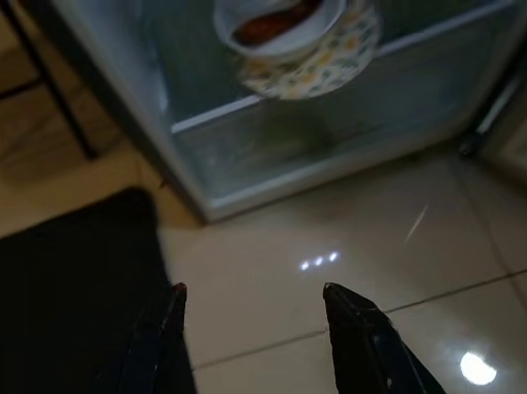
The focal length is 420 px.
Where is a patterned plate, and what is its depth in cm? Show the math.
Pixel: (346, 51)
Opposite edges: (255, 91), (380, 24)
Size in pixels = √((380 − 255)² + (91 − 24)²) = 142 px
Actual size ≈ 12.6 cm
Depth = focal length × actual size ÷ size in pixels = 420 × 12.6 ÷ 142 = 37.3 cm
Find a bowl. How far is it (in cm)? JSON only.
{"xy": [295, 43], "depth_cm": 37.4}
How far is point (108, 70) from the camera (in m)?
0.282
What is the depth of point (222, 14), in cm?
37.6
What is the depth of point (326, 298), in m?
0.108
